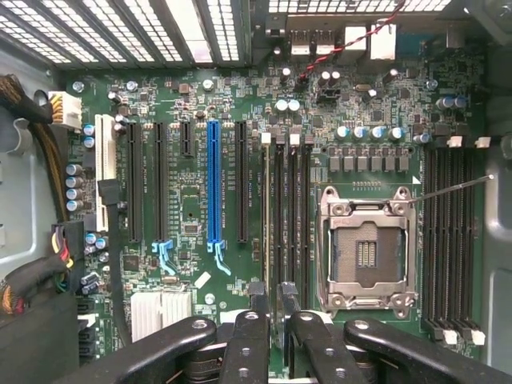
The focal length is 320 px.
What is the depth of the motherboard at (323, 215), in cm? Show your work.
Real span ~ 31.0 cm
Opposite edges: (86, 229), (480, 207)
Apparent span = sqrt((480 - 86)**2 + (229 - 207)**2) = 395 px
Distance = focal length * real span / apparent span = 320 * 31.0 / 395 = 25.1 cm
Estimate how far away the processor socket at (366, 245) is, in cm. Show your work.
Real span ~ 8.4 cm
Opposite edges: (366, 308), (367, 200)
Apparent span = sqrt((367 - 366)**2 + (308 - 200)**2) = 108 px
Distance = focal length * real span / apparent span = 320 * 8.4 / 108 = 24.9 cm
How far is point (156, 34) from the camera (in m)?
0.190
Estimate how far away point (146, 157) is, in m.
0.246
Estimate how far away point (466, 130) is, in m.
0.241
